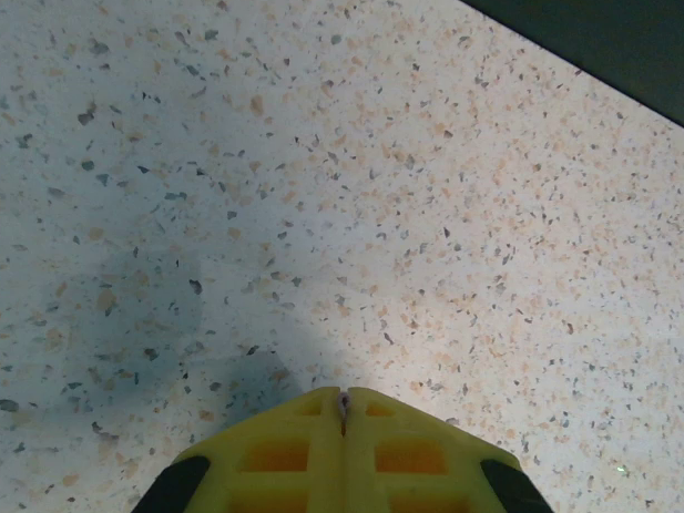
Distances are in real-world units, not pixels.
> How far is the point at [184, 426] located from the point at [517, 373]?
roughly 107 millimetres
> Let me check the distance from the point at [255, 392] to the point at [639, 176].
roughly 181 millimetres
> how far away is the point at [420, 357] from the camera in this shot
roughly 131 millimetres
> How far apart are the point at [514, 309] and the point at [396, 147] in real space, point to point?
roughly 69 millimetres
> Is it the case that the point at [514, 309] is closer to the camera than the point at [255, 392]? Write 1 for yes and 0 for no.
0
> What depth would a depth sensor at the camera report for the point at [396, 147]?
roughly 133 millimetres
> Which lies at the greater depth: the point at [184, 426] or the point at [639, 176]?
the point at [639, 176]
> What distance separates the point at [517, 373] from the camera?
roughly 147 millimetres
